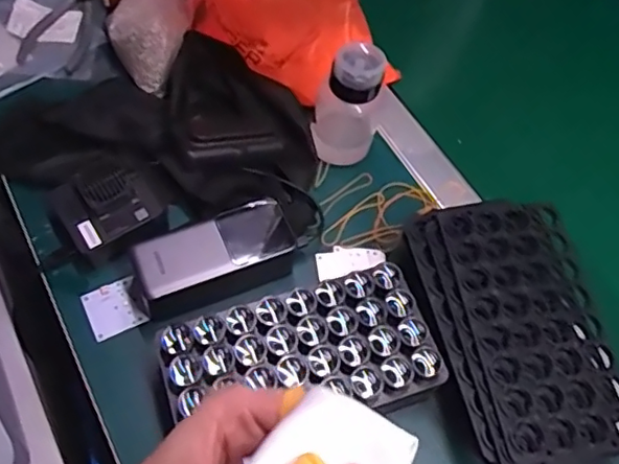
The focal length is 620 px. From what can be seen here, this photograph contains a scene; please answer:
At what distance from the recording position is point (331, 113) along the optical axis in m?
0.59

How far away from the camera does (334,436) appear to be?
0.695 feet

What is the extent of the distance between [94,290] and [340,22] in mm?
339

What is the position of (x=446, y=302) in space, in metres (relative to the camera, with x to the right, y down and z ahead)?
(0.105, 0.054, 0.487)

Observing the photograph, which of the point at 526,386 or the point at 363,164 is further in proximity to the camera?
the point at 363,164

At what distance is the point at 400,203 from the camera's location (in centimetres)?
59.5

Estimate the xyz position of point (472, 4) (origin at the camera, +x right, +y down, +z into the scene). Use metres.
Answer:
(0.297, -0.418, 1.150)

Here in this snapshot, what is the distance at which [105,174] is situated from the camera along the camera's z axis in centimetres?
54.8

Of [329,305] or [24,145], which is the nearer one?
[329,305]

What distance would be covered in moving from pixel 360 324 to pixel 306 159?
19.4 cm

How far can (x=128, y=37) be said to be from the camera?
1.877 feet

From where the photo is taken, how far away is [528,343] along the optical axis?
1.526ft

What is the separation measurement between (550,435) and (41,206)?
1.461 ft

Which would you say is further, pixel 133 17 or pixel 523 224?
pixel 133 17

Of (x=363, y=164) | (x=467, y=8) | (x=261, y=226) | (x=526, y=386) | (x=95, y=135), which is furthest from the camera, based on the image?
(x=467, y=8)

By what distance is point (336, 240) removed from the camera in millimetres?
567

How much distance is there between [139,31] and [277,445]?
0.47m

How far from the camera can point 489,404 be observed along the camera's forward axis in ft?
1.48

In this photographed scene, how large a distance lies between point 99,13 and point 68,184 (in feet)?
0.78

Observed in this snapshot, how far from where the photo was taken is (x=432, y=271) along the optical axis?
49.7cm

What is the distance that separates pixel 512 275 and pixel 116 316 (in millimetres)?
318

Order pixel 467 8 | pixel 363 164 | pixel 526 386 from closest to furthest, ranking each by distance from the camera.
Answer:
pixel 526 386
pixel 363 164
pixel 467 8

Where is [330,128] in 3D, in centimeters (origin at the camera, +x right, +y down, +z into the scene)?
(2.0, -9.9, 59.2)
